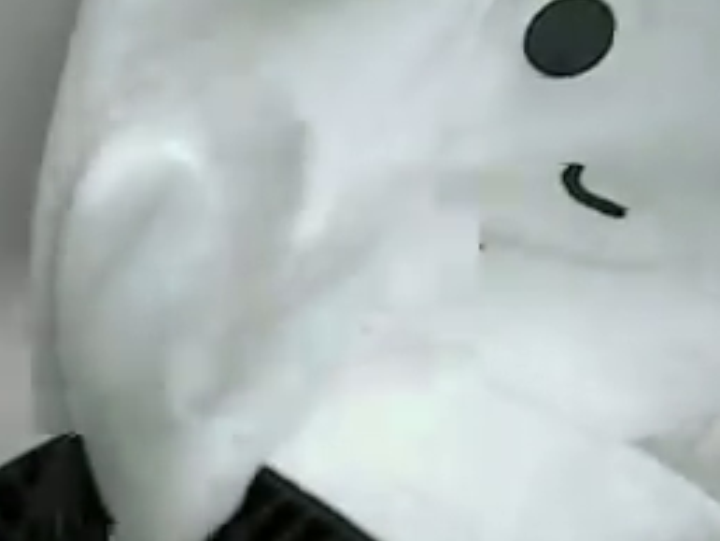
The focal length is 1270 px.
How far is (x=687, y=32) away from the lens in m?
0.197

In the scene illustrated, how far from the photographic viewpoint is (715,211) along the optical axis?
210 millimetres

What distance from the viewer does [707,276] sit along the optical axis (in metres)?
0.215

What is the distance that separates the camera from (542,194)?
0.651 feet

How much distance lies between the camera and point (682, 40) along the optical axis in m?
0.197

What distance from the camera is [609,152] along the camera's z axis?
201 mm

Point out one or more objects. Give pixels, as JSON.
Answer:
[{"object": "shirt", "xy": [390, 189]}]

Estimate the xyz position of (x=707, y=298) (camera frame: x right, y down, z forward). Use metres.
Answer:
(0.054, 0.005, 0.217)

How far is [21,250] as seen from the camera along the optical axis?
0.203 meters

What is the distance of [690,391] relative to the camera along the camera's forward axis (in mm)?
219
